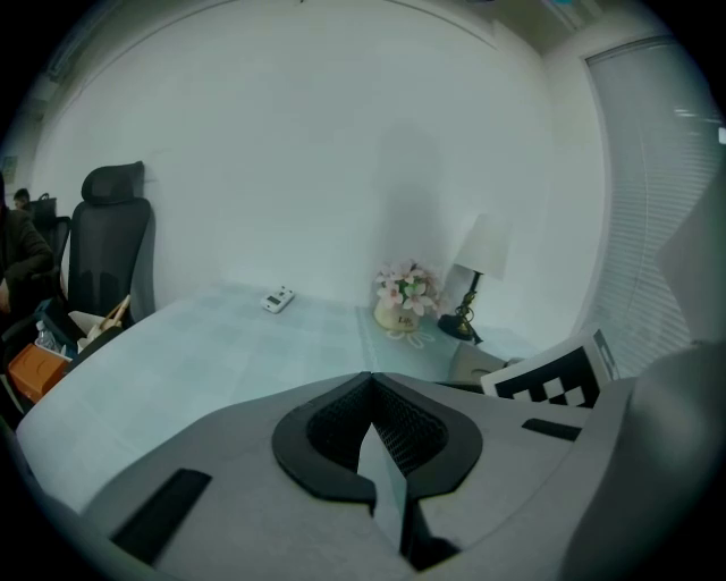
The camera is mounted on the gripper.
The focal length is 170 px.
Prompt: depth check: the small remote located at column 278, row 301 vs point column 294, row 301, which is farther
Response: Point column 294, row 301.

Prompt: Point column 427, row 308 vs point column 424, row 173, which is nearer the lens?
Response: Point column 427, row 308.

Prompt: Measure the lamp located at column 488, row 244 to the small remote located at column 278, row 301, straight line. Use centimeters. No need to be exact. Write numbers in words.
Response: Fifty-seven centimetres.

Prompt: Give me the range from the camera to the lamp located at column 488, row 244. Use centimeters. No need to be exact. Write numbers in words.
Response: Forty-one centimetres.

Prompt: Calculate the distance from point column 294, row 301 to point column 424, row 173. Use centimeters. No need to be exact. Write numbers in words.
Response: Fifty-two centimetres.

